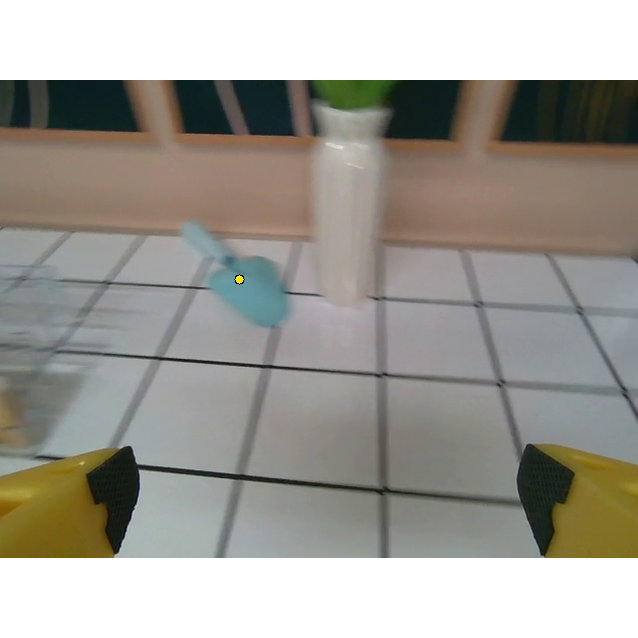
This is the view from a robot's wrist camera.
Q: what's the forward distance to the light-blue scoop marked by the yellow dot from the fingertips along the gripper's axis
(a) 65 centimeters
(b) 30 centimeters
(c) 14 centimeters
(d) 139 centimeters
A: b
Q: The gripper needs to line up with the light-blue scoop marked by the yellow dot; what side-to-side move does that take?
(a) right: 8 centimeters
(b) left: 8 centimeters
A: b
